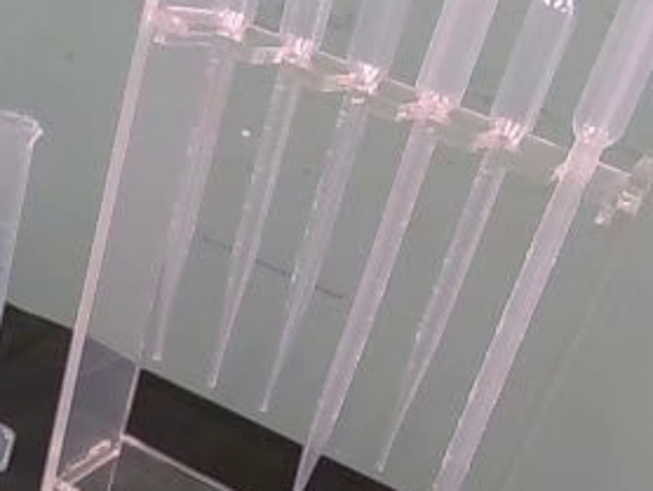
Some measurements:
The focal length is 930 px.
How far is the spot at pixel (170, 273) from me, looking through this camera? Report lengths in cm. 34.6 cm
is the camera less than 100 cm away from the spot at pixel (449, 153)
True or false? true
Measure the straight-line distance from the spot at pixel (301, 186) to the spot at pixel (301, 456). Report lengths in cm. 31.2 cm
